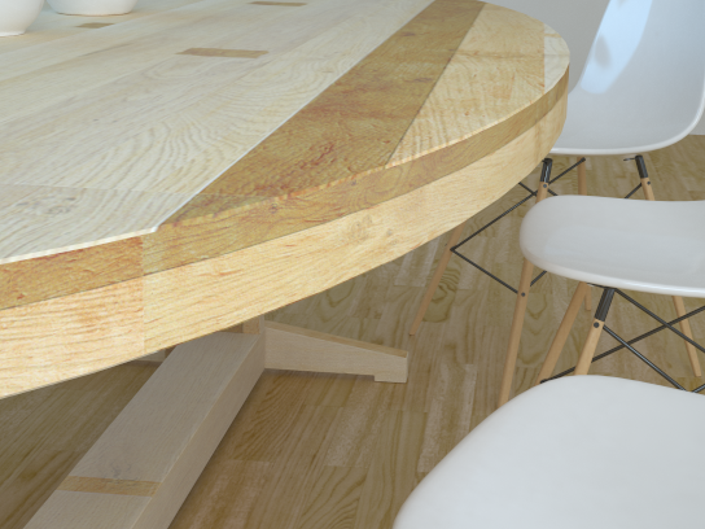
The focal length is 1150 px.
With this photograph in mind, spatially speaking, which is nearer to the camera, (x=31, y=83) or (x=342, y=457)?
(x=31, y=83)

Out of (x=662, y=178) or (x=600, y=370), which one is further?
(x=662, y=178)

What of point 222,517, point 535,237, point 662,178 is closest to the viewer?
point 535,237

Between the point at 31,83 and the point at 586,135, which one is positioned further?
the point at 586,135

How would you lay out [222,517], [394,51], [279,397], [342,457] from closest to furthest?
[394,51] → [222,517] → [342,457] → [279,397]

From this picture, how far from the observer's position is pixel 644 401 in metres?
1.02

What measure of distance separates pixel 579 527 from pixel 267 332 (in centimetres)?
143

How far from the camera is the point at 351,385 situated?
2223mm

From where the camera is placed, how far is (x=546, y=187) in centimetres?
211

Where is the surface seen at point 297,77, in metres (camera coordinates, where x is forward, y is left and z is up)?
(1.11, 0.05, 0.18)

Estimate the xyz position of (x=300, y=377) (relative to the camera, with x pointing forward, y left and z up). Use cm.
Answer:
(226, 10, -21)

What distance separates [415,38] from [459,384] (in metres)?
0.94

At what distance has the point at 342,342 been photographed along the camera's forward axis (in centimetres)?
224

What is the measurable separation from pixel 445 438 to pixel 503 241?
120 cm

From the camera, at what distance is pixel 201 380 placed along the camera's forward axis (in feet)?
6.58

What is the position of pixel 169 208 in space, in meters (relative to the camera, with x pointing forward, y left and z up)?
(0.64, 0.10, 0.03)

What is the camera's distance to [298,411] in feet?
6.95

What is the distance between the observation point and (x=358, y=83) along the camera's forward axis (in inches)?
42.3

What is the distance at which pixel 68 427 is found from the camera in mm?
2061

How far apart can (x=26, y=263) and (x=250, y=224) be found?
0.13m

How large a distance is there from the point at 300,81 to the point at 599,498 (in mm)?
463

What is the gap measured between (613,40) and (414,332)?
75 cm

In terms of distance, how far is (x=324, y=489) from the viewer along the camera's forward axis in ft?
6.08
